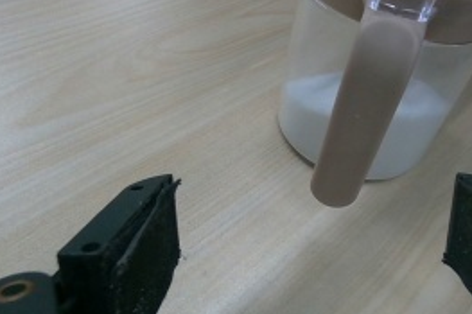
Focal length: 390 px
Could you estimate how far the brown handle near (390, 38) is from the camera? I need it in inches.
Somewhere near 4.1in.
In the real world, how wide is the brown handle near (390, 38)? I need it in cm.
1.7cm wide.
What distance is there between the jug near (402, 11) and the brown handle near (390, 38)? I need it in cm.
About 0.9cm apart.
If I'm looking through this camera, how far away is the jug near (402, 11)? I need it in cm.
Approximately 10.6cm.
